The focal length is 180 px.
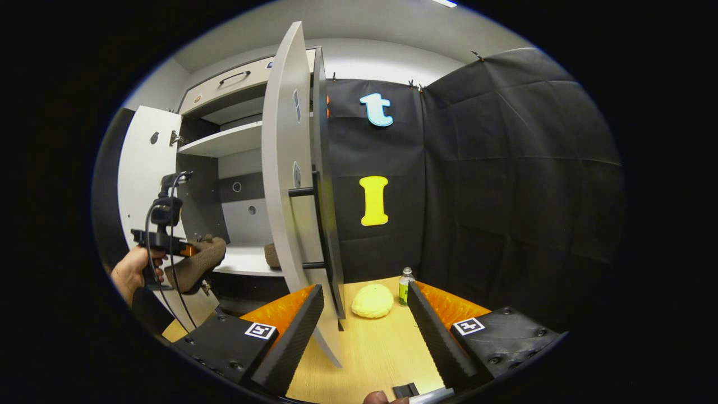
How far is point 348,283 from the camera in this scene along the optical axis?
3.567 ft

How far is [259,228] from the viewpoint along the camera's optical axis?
2.260 feet

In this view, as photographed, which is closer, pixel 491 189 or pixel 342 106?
pixel 491 189

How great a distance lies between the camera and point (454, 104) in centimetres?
75.0

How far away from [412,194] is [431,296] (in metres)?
1.058

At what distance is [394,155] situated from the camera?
1.050 m

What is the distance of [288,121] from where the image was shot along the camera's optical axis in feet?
0.591

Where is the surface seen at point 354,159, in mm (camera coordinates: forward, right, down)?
(1000, -32, -304)

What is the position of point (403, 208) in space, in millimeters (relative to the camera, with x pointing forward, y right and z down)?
(1112, 270, 15)

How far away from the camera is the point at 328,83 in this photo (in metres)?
0.909

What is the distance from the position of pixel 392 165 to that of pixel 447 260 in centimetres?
74.3

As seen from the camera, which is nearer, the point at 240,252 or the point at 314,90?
the point at 314,90

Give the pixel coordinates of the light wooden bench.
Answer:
(370, 348)

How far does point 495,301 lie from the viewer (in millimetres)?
576

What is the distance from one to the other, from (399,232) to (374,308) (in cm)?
62.4

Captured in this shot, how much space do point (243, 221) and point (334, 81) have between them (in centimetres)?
110.2

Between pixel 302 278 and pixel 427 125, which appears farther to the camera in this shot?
pixel 427 125

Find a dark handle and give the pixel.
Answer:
(322, 226)

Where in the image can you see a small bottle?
(405,286)

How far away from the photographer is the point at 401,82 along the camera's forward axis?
3.318 feet
